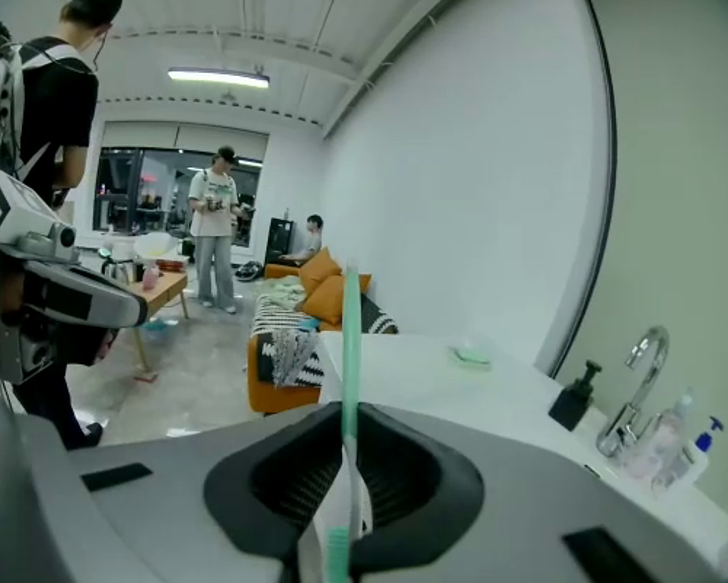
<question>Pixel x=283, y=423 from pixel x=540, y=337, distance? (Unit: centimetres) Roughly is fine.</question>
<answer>about 64 centimetres</answer>
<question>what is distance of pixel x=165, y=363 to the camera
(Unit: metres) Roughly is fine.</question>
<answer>about 1.12 metres</answer>
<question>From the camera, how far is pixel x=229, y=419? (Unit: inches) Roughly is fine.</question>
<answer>about 37 inches</answer>
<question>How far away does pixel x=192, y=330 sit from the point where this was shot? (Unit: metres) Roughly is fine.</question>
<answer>about 1.58 metres</answer>
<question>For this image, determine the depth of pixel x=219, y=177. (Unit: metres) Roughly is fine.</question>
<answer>about 1.75 metres</answer>
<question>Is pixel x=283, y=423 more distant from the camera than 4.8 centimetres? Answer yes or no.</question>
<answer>yes</answer>
